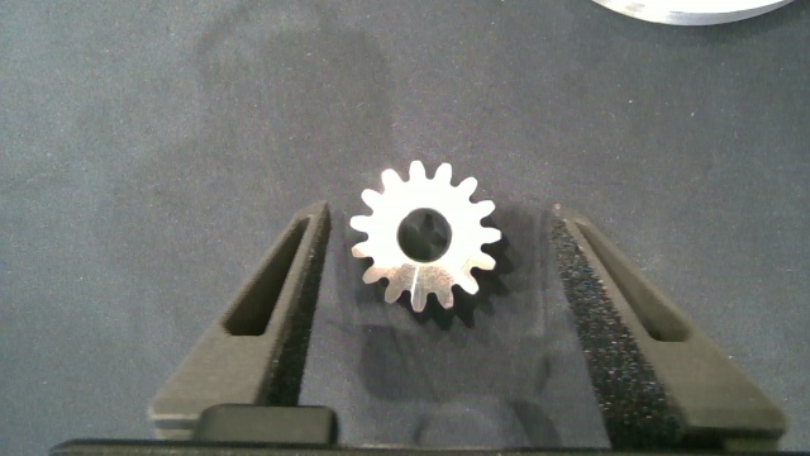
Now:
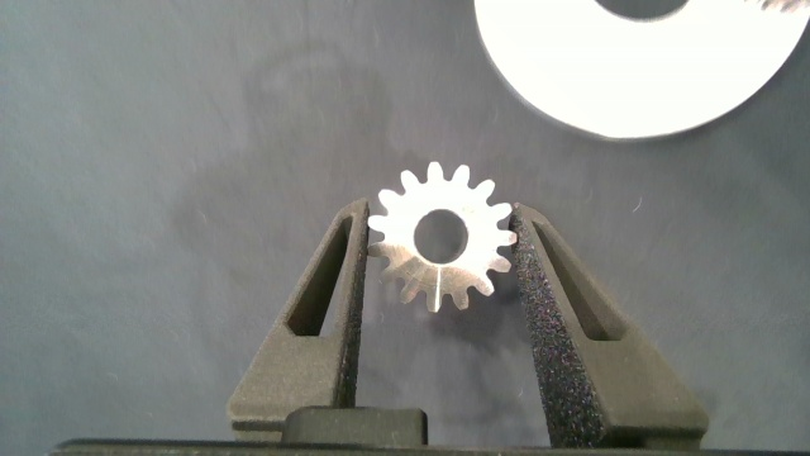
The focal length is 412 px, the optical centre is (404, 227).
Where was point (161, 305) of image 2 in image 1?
[63, 239]
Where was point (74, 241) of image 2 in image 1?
out of view
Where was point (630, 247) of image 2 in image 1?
[681, 173]
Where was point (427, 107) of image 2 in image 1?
out of view
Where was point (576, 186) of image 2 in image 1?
[615, 93]
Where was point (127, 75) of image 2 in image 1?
out of view
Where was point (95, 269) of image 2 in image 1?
out of view
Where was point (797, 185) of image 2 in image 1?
out of view
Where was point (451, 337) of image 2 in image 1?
hidden
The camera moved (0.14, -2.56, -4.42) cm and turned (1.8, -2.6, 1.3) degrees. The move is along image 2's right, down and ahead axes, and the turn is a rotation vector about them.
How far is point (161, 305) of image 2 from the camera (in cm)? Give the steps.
In image 1: (63, 239)
Lens distortion: small
With the camera's turn undone = (63, 239) rotated by (-1.8, 2.6, -1.3) degrees = (93, 259)
Parallax in x = 93 - 161 = -68 px
Pixels from centre = 93 - 404 = -311 px
Depth = (focal length * move right - pixels from centre * move ahead) / parallax = (412 * 0.14 - (-311) * (-4.42)) / (-68) = (57.68 - 1374.62) / (-68) = -1316.94 / (-68) = 19.4 cm
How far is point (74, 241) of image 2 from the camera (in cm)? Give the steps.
In image 1: out of view, so can't triangulate
Depth by eye ≈ 19.7 cm
